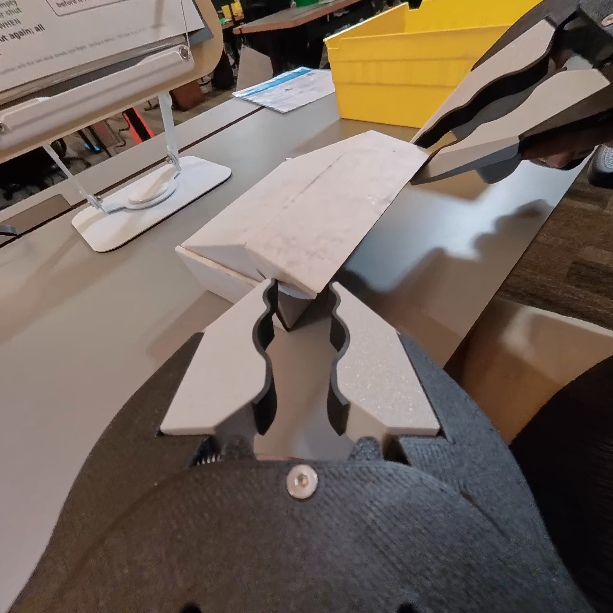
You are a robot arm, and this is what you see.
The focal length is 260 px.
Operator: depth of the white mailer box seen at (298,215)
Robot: ~15.2 centimetres.
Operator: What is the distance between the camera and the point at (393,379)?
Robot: ~7.6 centimetres.
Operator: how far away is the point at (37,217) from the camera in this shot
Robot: ~44.1 centimetres.
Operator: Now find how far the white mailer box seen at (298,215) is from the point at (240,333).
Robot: ~8.8 centimetres.
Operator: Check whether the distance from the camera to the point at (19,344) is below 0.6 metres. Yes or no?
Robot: Yes.
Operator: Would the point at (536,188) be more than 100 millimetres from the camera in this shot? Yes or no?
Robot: Yes.
